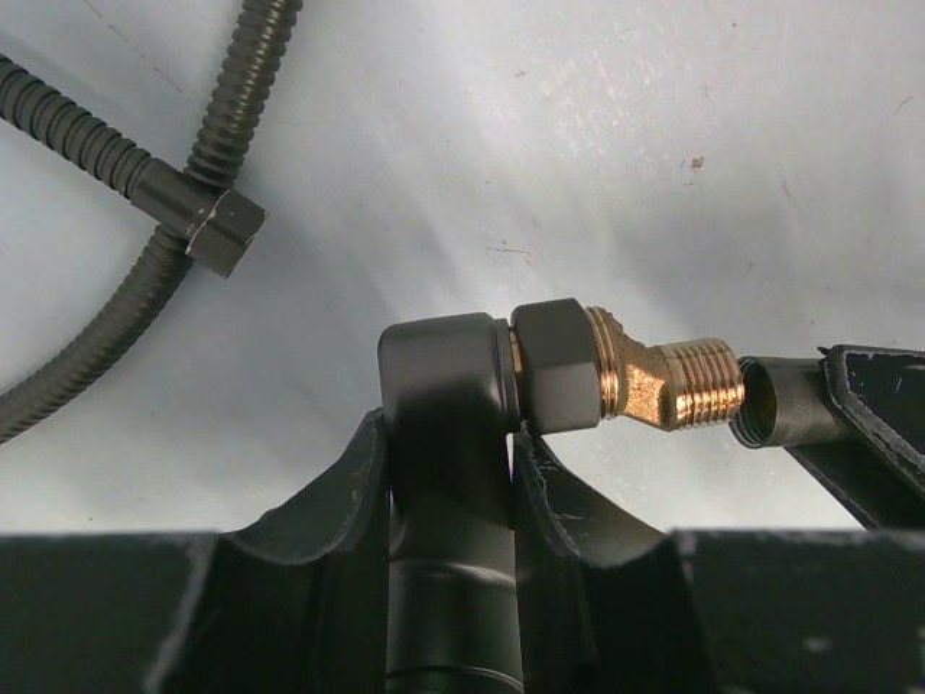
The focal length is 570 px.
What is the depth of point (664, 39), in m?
0.17
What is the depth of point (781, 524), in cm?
27.1
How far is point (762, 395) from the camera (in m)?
0.13
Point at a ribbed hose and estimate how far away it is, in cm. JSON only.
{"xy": [149, 285], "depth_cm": 16.9}
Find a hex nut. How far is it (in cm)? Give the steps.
Pixel: (560, 376)
Opposite edges: (550, 302), (565, 430)
Size in pixels = √((565 − 550)² + (430 − 302)²) = 129 px
Physical size ≈ 2.7 cm
Depth = focal length × physical size ÷ size in pixels = 570 × 2.7 ÷ 129 = 11.9 cm
